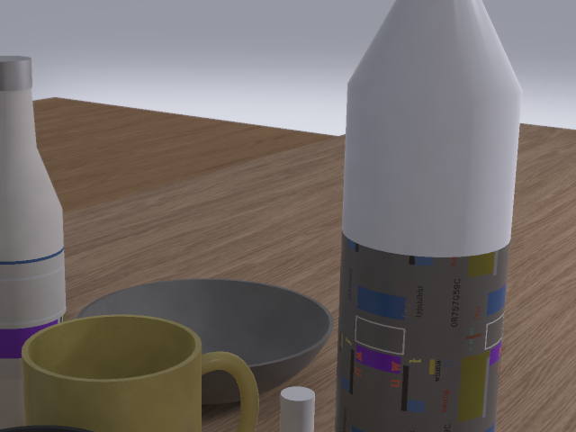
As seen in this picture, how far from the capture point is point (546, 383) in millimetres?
750

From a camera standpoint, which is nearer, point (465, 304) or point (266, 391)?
point (465, 304)

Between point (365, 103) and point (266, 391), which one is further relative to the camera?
point (266, 391)

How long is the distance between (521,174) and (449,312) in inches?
36.91

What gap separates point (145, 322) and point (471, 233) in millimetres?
184

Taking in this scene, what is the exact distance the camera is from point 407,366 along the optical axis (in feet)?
1.733

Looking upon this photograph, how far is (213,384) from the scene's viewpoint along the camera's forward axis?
656 mm

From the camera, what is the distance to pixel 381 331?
0.530 metres

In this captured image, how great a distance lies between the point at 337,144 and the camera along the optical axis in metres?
1.595

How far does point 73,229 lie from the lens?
3.644ft

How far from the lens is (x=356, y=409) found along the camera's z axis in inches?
21.68

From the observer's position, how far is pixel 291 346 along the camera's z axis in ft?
2.505

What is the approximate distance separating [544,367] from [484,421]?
24.4cm

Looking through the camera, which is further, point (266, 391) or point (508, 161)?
point (266, 391)

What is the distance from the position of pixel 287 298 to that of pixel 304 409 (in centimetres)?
17.6

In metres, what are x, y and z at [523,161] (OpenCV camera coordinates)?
(0.337, -0.078, 1.503)

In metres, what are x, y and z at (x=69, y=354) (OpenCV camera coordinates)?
(-0.118, 0.074, 0.566)

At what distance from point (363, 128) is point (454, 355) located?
0.402 ft

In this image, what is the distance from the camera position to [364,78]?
0.516m

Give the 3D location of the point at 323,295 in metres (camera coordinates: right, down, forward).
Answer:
(0.031, 0.070, 0.923)

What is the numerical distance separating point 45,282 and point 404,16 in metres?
0.275
